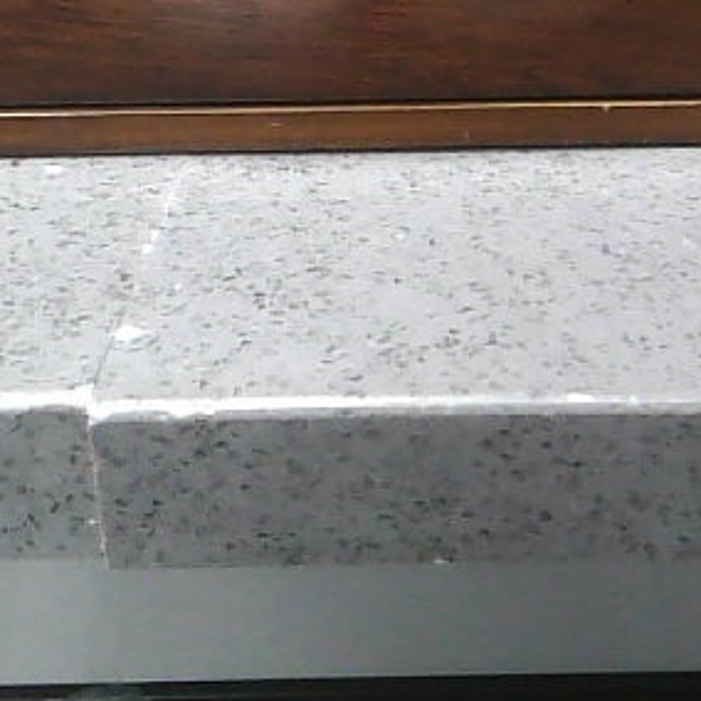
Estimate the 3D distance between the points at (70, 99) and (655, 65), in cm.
16.4
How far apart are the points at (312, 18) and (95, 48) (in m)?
0.06
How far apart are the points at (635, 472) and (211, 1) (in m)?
0.17
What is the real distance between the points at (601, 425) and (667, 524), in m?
0.03
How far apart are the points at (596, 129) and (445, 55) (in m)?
0.05
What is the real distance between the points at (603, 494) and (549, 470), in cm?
1.3
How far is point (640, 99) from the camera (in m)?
0.34
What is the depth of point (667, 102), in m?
0.34
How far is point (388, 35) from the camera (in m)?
0.34
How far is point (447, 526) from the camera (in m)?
0.25
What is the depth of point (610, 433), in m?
0.24
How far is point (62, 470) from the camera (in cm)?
24.6
